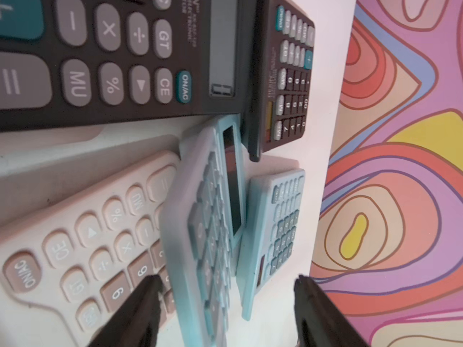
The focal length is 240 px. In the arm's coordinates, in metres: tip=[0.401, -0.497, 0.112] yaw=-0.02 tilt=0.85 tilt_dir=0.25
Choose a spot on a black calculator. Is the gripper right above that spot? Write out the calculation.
Black calculator: at (54, 32)
Where the gripper would land: (197, 268)
Gap right in the image ~ -0.028 m
Gap up in the image ~ 0.091 m
Image right, in the arm's axes = (cos(yaw), sin(yaw)) = (cos(-0.02), sin(-0.02)) = (1.000, -0.020)
Image up, in the arm's axes = (-sin(yaw), cos(yaw)) = (0.020, 1.000)
Move = gap right * image right + gap up * image up = -0.028 * (1.000, -0.020) + 0.091 * (0.020, 1.000) = (-0.026, 0.092) m
New position = tip + move = (0.401, -0.497) + (-0.026, 0.092) = (0.375, -0.405) m
Length of the move = sqrt((-0.026)**2 + 0.092**2) = 0.096 m
Lined up (within 0.02 m)? 0.096 >= 0.02, so no
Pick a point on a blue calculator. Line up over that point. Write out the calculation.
Blue calculator: at (274, 198)
Where the gripper would land: (197, 268)
Gap right in the image ~ 0.140 m
Gap up in the image ~ -0.031 m (measured in the arm's xy plane; from this camera angle, the point appears above the landing spot)
Image right, in the arm's axes = (cos(yaw), sin(yaw)) = (cos(-0.02), sin(-0.02)) = (1.000, -0.020)
Image up, in the arm's axes = (-sin(yaw), cos(yaw)) = (0.020, 1.000)
Move = gap right * image right + gap up * image up = 0.140 * (1.000, -0.020) + (-0.031) * (0.020, 1.000) = (0.139, -0.034) m
New position = tip + move = (0.401, -0.497) + (0.139, -0.034) = (0.540, -0.531) m
Length of the move = sqrt(0.139**2 + (-0.034)**2) = 0.143 m
Lined up to begin with (within 0.02 m)? 0.143 >= 0.02, so no
